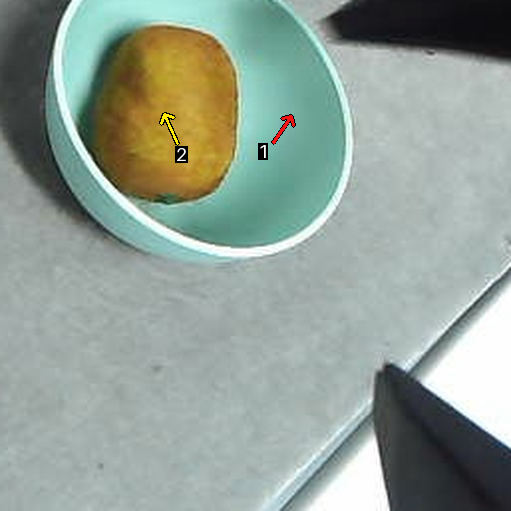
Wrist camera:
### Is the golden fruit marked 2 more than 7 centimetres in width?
No.

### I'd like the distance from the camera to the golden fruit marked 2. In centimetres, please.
32.7

